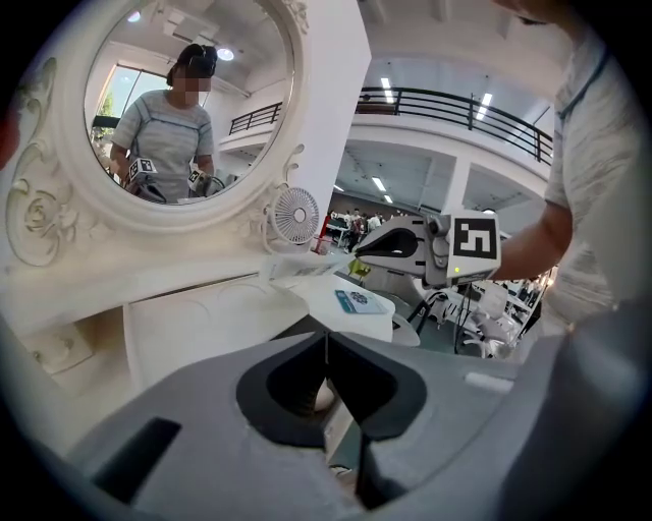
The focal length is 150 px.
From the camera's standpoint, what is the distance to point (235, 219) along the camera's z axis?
1.130ft

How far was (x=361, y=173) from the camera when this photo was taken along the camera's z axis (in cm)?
402.2

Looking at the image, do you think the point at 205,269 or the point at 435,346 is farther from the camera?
the point at 435,346

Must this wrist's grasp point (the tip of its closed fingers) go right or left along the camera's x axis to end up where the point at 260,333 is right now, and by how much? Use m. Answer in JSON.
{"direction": "left", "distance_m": 0.095}

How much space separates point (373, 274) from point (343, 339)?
1.086m

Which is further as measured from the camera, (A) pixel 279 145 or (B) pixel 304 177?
(B) pixel 304 177

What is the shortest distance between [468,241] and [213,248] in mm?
460

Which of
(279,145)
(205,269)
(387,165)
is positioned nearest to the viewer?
(205,269)

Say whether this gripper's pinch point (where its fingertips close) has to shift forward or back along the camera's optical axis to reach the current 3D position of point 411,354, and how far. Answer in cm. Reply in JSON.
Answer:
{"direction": "back", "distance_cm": 4.6}

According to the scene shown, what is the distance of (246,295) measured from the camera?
0.790 feet

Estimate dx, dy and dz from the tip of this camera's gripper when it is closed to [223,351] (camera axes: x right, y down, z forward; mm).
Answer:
(-123, 55, 29)

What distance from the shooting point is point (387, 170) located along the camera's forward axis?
3.609 metres

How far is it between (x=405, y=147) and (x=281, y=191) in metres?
2.742

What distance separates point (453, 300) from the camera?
232.7cm

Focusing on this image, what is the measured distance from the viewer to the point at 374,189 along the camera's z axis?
13.909 ft

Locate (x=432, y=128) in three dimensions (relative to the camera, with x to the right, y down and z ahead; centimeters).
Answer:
(163.1, -195.4, 166.3)

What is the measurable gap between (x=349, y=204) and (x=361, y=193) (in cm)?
48.0

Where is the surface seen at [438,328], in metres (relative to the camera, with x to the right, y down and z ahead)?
(1.722, 1.105, 1.920)

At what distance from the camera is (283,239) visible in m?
0.385

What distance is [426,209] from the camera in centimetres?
402.4

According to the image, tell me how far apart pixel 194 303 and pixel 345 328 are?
0.988 feet

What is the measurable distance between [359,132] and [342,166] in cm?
168.0

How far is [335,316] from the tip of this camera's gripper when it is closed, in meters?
0.275

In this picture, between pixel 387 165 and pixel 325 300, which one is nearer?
pixel 325 300

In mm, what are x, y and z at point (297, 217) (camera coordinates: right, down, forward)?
(-72, -102, 393)

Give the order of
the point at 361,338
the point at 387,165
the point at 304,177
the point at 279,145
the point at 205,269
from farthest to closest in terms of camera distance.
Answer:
the point at 387,165 > the point at 304,177 > the point at 279,145 > the point at 205,269 > the point at 361,338

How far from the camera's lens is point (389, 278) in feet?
3.886
